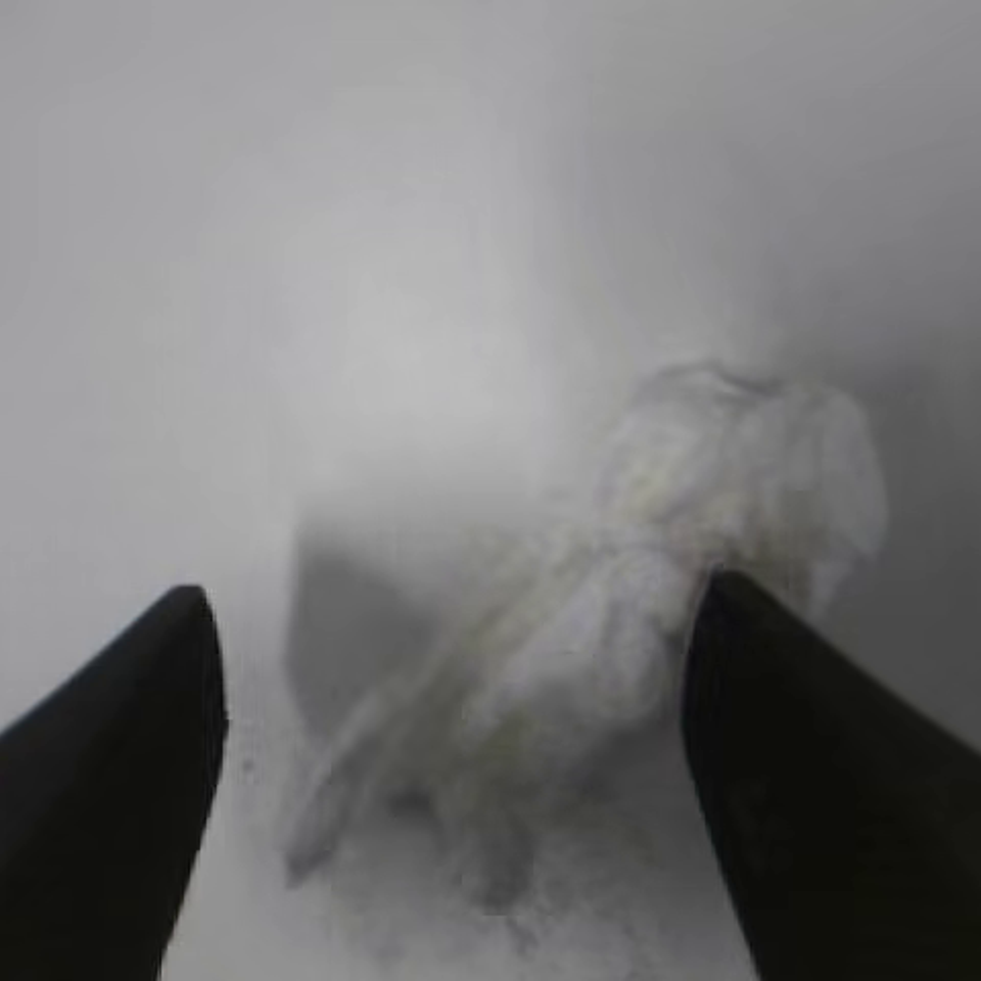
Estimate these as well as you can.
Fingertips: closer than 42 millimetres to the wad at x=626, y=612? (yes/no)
Yes
